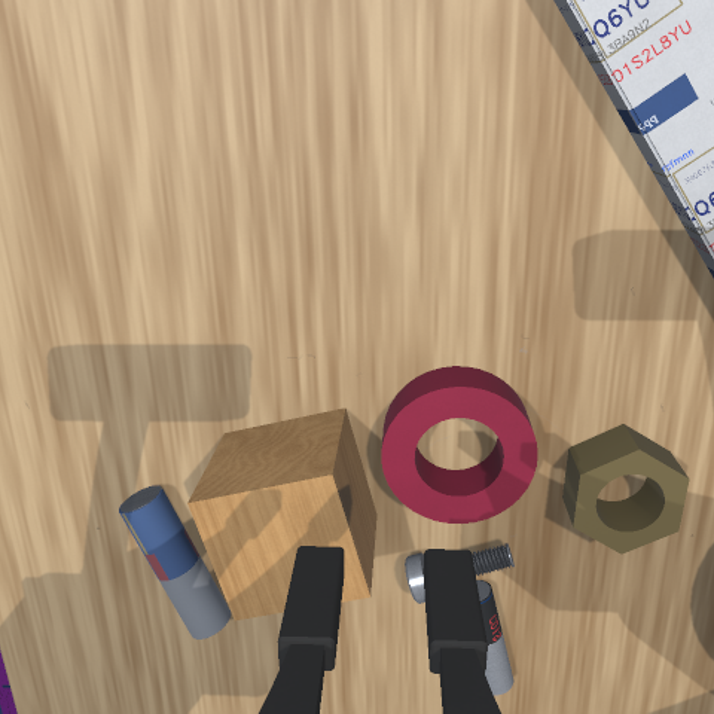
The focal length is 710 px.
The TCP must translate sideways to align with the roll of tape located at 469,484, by 3.1 centimetres to the right.
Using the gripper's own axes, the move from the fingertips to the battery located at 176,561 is 8.3 centimetres to the left, 8.3 centimetres down and 11.2 centimetres forward.
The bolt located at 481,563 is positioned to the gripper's right.
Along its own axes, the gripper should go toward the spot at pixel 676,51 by 8.3 centimetres to the right and 10.1 centimetres up.
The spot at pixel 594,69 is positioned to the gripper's right.
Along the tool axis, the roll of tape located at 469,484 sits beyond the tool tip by 11.4 centimetres.
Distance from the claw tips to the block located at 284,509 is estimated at 9.2 centimetres.
